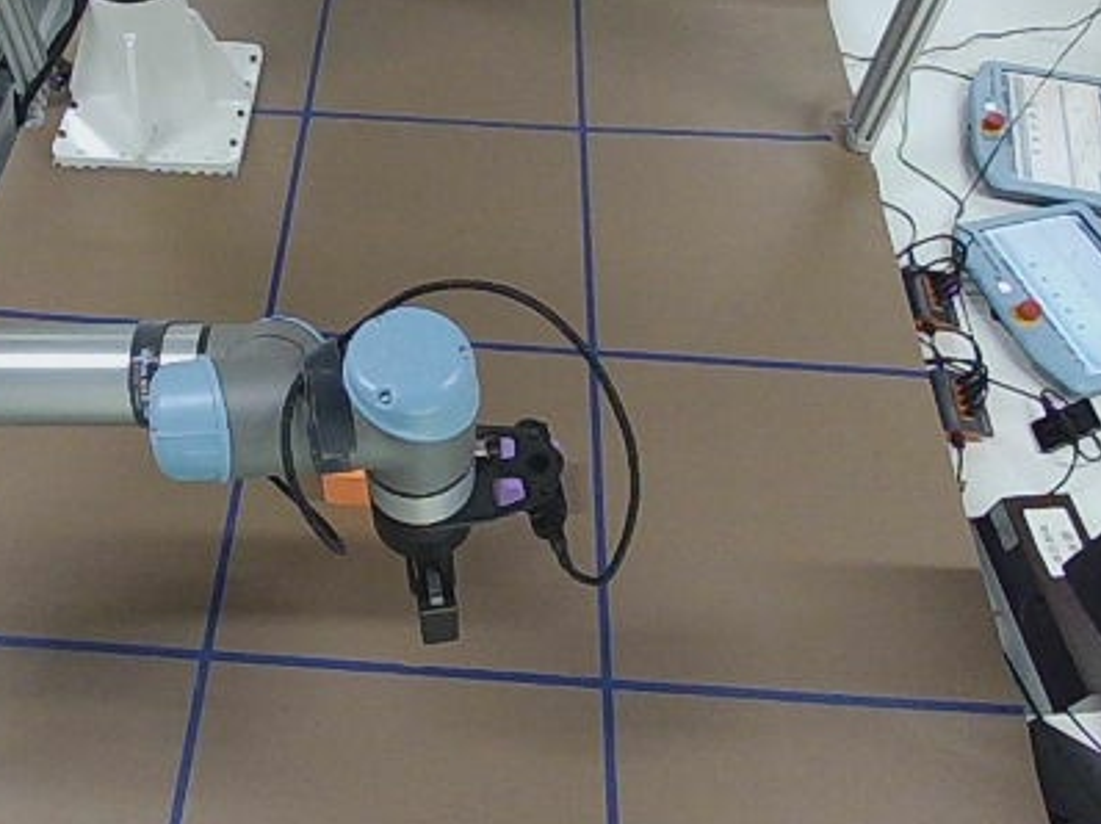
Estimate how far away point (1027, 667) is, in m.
1.111
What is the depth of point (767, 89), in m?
1.510
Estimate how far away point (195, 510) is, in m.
1.113
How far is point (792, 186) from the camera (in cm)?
139.9
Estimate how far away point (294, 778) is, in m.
0.952
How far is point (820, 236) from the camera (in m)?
1.345
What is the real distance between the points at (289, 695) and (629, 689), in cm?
33.3
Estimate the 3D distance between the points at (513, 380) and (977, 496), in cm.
58.3
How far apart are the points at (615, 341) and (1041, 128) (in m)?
0.869
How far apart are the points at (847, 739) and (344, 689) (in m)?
0.484
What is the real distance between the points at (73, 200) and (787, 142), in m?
0.994
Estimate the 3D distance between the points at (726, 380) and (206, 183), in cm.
72.7
